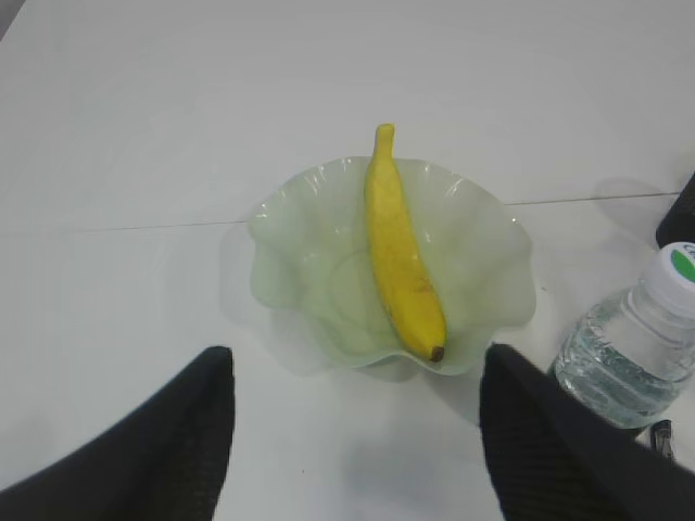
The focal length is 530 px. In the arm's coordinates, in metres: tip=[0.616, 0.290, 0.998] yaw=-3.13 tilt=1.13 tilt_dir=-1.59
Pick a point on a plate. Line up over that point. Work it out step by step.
Plate: pixel (478, 282)
Going straight down, the gripper lands: below the image
Offset right in the image ≈ 0.117 m
Offset up in the image ≈ 0.215 m
Image right, in the arm's axes = (cos(yaw), sin(yaw)) = (cos(-3.13), sin(-3.13)) = (-1.000, -0.012)
Image up, in the arm's axes = (-sin(yaw), cos(yaw)) = (0.012, -1.000)
Move = offset right * image right + offset up * image up = 0.117 * (-1.000, -0.012) + 0.215 * (0.012, -1.000) = (-0.114, -0.216) m
Goal = tip + move = (0.616, 0.290) + (-0.114, -0.216) = (0.502, 0.074) m
Length of the move = sqrt((-0.114)^2 + (-0.216)^2) = 0.244 m
Lined up to begin with (within 0.02 m)? 0.244 >= 0.02, so no
